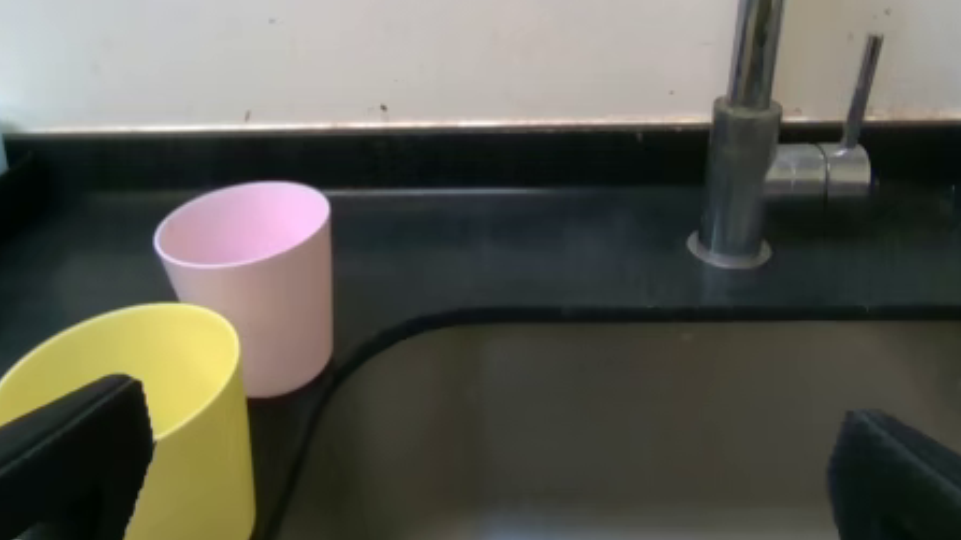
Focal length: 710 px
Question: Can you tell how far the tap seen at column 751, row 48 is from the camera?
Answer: Close to 38.0 centimeters.

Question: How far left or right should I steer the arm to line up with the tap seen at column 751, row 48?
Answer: Estimate: 13.6 centimeters right.

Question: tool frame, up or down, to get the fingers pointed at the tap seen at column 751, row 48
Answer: Move the gripper down.

